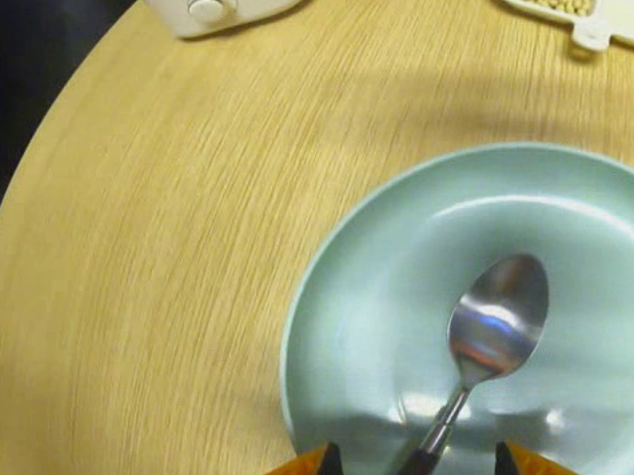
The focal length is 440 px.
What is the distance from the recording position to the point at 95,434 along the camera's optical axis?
250 millimetres

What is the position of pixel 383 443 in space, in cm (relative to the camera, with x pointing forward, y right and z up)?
(17.6, 2.6, -10.6)

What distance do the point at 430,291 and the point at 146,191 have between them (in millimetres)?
209

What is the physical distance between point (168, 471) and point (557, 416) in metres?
0.225

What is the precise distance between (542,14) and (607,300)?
22.0 cm

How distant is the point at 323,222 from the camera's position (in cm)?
23.5

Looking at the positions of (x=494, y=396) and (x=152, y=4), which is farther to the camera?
(x=152, y=4)

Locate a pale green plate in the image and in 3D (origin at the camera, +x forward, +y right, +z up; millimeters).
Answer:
(623,219), at (168, 141, 13)

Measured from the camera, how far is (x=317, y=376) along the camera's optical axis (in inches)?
7.40

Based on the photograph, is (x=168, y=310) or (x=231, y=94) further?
(x=231, y=94)

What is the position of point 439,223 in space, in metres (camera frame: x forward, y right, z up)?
(0.199, 0.057, 0.008)

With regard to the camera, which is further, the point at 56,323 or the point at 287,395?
the point at 56,323

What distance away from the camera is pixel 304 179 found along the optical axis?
0.814 ft

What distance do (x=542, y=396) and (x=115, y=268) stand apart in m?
0.272

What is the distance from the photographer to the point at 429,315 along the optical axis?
0.625ft

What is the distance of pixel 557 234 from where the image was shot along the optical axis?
0.182 metres

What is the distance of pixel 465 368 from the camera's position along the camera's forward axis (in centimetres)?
17.2

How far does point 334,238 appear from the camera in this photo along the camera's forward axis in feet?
0.621

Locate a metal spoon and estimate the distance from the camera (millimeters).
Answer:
(477,346), 173 millimeters
